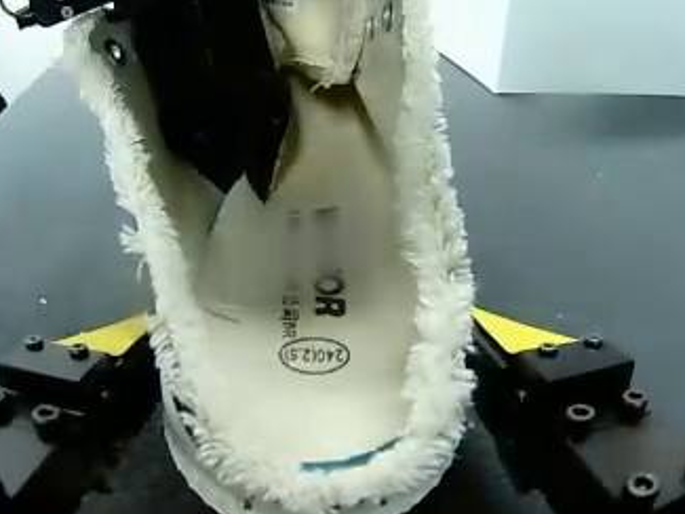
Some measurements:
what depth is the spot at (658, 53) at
~0.316 meters.
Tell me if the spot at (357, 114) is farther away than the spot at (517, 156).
No.
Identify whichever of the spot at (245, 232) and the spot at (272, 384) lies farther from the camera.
The spot at (245, 232).
